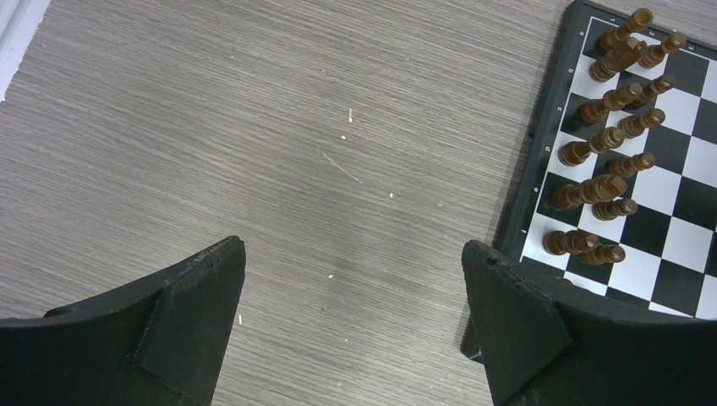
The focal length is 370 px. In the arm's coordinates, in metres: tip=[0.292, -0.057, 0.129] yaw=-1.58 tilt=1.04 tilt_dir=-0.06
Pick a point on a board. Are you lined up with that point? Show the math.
Board: pixel (663, 279)
Where the gripper would land if it went straight down: (342, 256)
Offset right in the picture ≈ 0.221 m
Offset up in the picture ≈ -0.017 m
Picture right, in the arm's axes = (cos(yaw), sin(yaw)) = (cos(-1.58), sin(-1.58)) = (-0.009, -1.000)
Picture up, in the arm's axes = (-sin(yaw), cos(yaw)) = (1.000, -0.009)
Move = offset right * picture right + offset up * picture up = 0.221 * (-0.009, -1.000) + (-0.017) * (1.000, -0.009) = (-0.019, -0.221) m
Target = tip + move = (0.292, -0.057) + (-0.019, -0.221) = (0.273, -0.278) m
Length of the move = sqrt((-0.019)^2 + (-0.221)^2) = 0.222 m
Lined up (within 0.02 m)? 0.222 >= 0.02, so no
